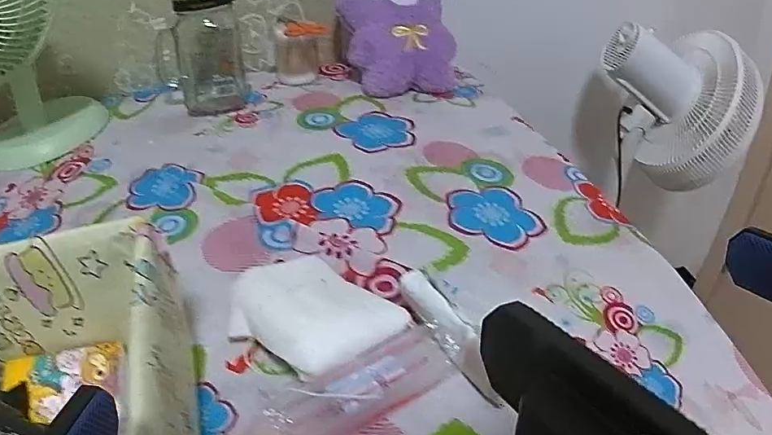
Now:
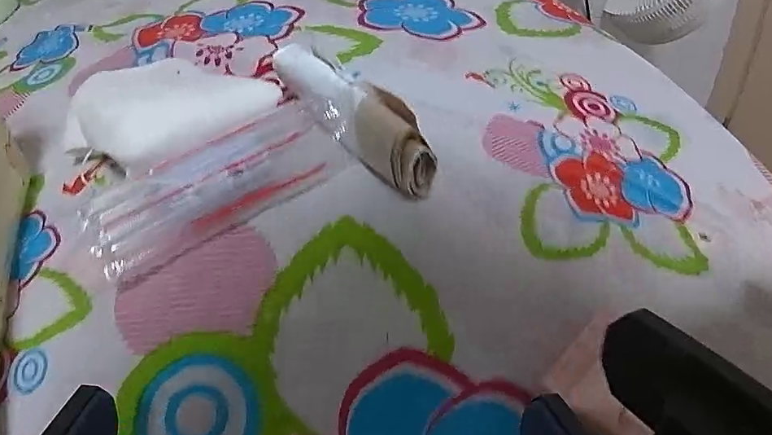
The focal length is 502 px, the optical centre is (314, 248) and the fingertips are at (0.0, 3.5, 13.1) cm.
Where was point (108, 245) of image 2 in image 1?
out of view
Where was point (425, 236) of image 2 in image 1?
out of view
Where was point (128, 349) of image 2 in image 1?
out of view
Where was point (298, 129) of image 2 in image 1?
[426, 355]
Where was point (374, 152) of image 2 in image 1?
[473, 369]
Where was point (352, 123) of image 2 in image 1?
[462, 350]
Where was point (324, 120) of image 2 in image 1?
[443, 346]
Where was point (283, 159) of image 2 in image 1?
[414, 375]
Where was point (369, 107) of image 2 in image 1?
[476, 342]
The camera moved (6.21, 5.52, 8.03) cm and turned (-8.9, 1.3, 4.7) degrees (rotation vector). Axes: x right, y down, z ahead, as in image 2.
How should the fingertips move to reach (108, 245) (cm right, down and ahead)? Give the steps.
Match in image 1: out of view, so can't triangulate
Depth ≈ 15.9 cm
Right of the camera ≈ -6.9 cm
Down from the camera ≈ -0.1 cm
From the fingertips = (right, down, depth) - fingertips = (-6.9, -0.1, 15.9) - (0.0, 3.5, 13.1) = (-6.9, -3.6, 2.8) cm
If I closed now, would that point be between the fingertips? no
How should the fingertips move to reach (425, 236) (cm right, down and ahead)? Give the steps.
Match in image 1: out of view, so can't triangulate
Depth ≈ 16.7 cm
Right of the camera = (x - centre x) × depth / focal length = (425 - 314) × 16.7 / 502 = 3.7 cm
Down from the camera = (y - centre y) × depth / focal length = (236 - 248) × 16.7 / 502 = -0.4 cm
From the fingertips = (right, down, depth) - fingertips = (3.7, -0.4, 16.7) - (0.0, 3.5, 13.1) = (3.7, -3.9, 3.6) cm
If I closed now, would that point be between the fingertips? no
